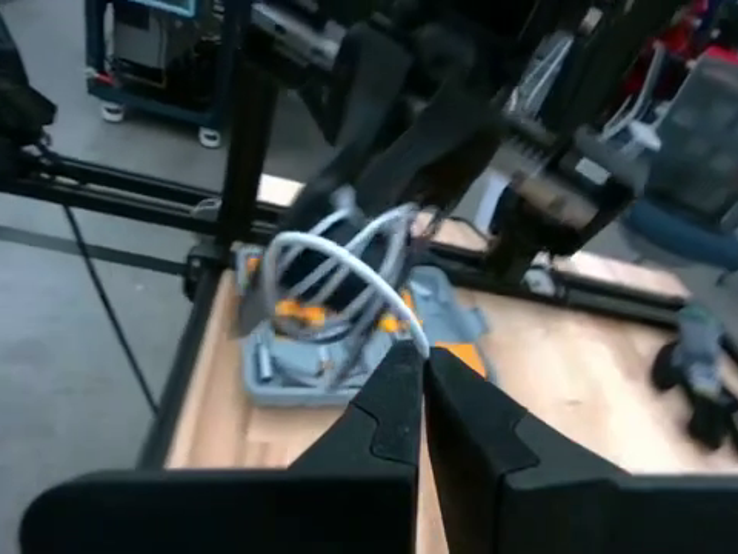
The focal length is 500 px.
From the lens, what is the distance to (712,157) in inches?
83.60

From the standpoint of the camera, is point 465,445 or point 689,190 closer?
point 465,445

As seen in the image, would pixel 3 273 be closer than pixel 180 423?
No

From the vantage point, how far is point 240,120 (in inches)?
19.89

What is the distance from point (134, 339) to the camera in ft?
4.430

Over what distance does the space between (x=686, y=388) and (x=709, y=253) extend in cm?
158.4

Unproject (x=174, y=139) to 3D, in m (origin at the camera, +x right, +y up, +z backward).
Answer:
(-0.873, 0.618, -2.240)

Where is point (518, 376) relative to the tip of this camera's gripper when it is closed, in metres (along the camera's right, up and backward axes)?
(0.154, -0.091, -0.438)

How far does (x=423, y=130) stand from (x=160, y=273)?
5.096 ft

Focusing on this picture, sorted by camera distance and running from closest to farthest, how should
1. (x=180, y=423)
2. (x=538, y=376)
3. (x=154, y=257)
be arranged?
(x=180, y=423) → (x=538, y=376) → (x=154, y=257)

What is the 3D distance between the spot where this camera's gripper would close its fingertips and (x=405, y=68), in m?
0.118

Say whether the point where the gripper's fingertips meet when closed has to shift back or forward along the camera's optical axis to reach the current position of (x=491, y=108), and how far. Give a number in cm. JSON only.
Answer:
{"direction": "forward", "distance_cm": 6.8}

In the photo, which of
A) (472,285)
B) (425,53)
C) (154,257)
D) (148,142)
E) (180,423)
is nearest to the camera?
(425,53)

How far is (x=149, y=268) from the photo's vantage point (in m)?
1.578

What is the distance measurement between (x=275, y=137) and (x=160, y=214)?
2.098 m

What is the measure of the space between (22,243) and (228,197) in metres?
1.303

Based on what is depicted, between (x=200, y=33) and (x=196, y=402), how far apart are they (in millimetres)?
2409

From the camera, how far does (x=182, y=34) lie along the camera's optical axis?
225.0cm

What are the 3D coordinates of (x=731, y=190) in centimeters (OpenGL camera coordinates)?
(158.2, 38.0, -213.1)

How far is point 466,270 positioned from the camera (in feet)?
2.160

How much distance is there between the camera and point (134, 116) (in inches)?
90.37

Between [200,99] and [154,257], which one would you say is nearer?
[154,257]

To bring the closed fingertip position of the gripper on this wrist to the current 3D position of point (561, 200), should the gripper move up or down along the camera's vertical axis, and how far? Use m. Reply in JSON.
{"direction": "up", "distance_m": 0.051}

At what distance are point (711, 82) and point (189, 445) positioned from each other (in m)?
2.506

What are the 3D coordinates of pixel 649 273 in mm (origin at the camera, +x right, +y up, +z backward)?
(486, 7, -849)

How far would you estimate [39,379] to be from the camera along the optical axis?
1185 millimetres

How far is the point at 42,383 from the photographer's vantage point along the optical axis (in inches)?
46.36
